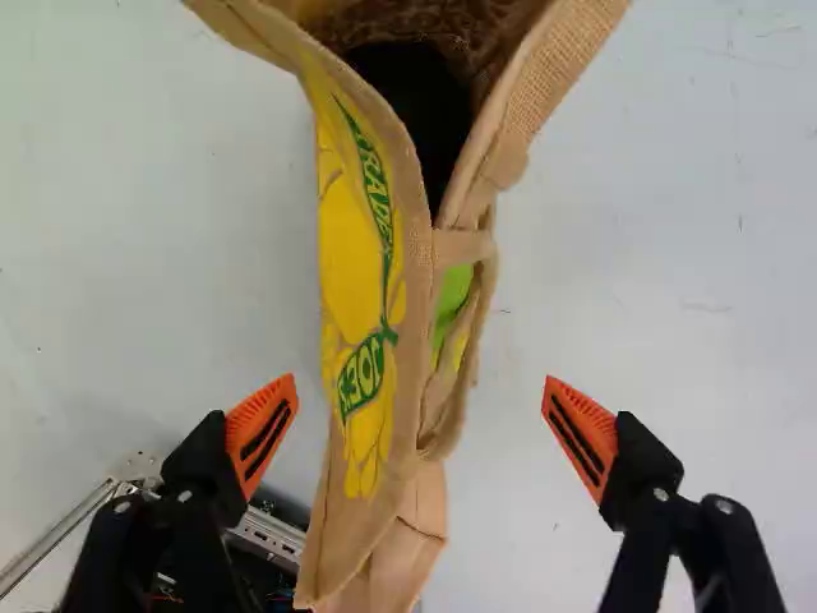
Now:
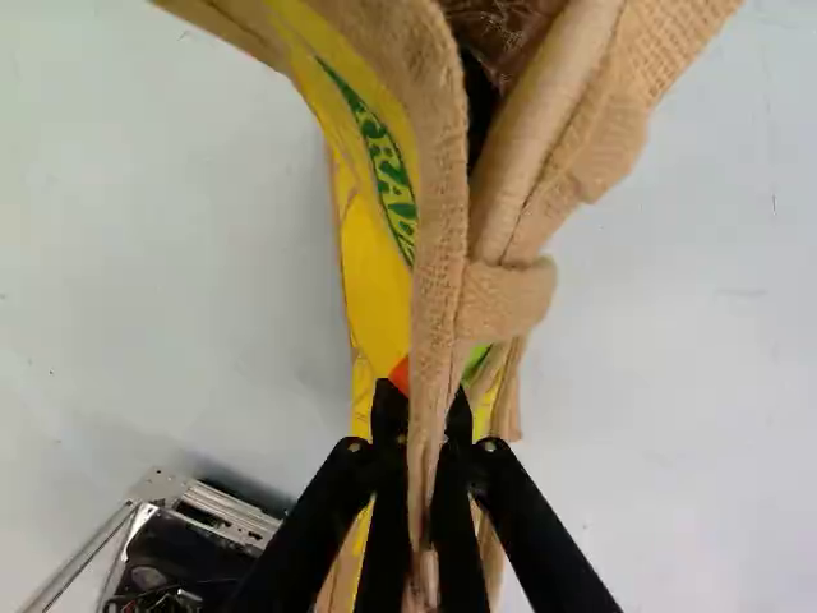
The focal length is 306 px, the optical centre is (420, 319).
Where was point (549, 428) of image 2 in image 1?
[525, 429]
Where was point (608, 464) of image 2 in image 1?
hidden
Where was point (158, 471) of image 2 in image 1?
[140, 452]
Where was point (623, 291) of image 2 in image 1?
[598, 301]
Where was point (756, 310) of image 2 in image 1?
[722, 327]
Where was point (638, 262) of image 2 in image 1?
[613, 275]
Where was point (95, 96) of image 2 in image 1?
[109, 84]
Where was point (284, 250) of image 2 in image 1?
[280, 243]
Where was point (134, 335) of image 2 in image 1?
[127, 316]
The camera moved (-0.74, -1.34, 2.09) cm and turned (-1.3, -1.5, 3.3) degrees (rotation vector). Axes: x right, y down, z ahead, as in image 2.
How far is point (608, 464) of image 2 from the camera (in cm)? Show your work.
In image 1: hidden, so can't triangulate
Depth by eye: about 51.7 cm
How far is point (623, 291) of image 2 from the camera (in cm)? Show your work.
In image 1: (598, 301)
Lens distortion: small
With the camera's turn undone = (598, 301) rotated by (1.3, 1.5, -3.3) degrees = (608, 283)
Disparity in x = 608 - 623 = -15 px
Pixels from centre = 608 - 420 = 188 px
Depth = (focal length * move right - pixels from centre * move ahead) / disparity = (306 * (-0.74) - 188 * 2.09) / (-15) = (-226.44 - 392.92) / (-15) = -619.36 / (-15) = 41.3 cm
